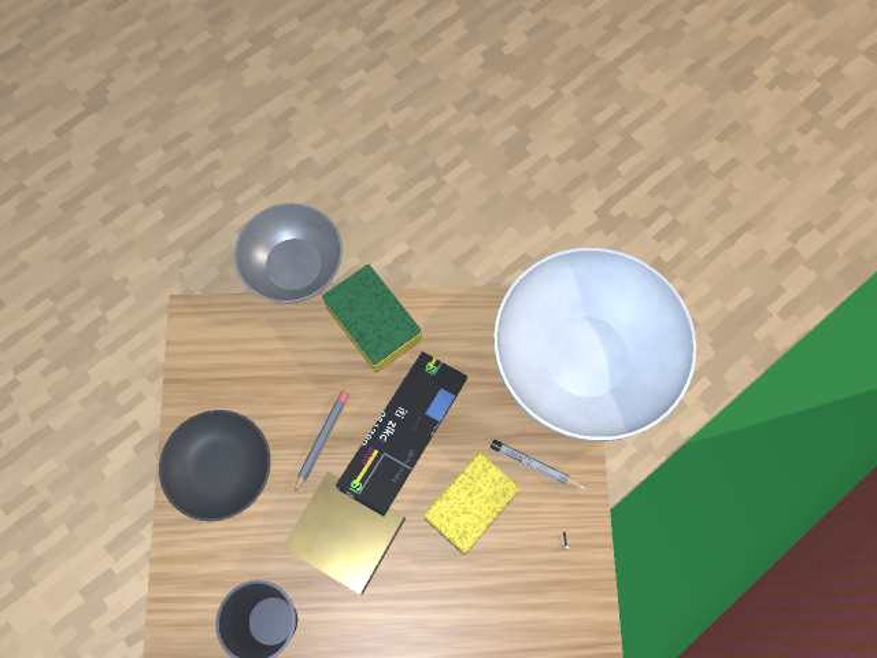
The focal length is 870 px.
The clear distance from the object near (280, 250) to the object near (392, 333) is 5 millimetres.
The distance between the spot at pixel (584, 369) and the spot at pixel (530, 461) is 119 millimetres.
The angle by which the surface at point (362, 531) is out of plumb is 90°.
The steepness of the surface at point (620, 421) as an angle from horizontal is 40°.
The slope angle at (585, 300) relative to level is 27°.
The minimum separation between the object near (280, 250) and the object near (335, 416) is 106 millimetres.
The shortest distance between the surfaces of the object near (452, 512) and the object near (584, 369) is 61 millimetres.
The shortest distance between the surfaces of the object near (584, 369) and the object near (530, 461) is 42 millimetres.
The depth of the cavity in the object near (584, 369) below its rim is 57 millimetres.
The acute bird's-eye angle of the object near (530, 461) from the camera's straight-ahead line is 63°.
